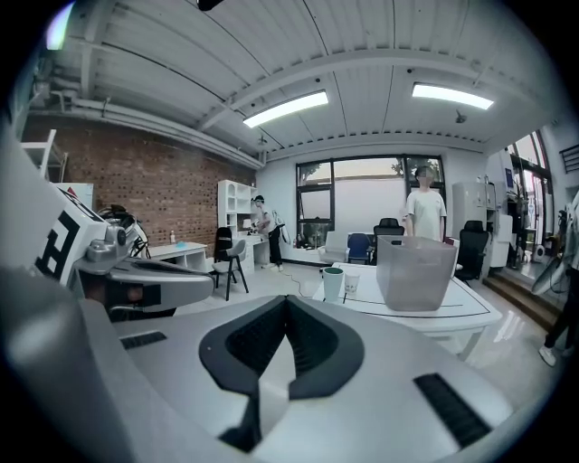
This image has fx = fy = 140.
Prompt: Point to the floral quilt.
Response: floral quilt not found

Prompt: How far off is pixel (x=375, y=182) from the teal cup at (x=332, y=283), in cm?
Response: 304

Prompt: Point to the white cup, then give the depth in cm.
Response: (x=352, y=283), 52 cm

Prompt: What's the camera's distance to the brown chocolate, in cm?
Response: not in view

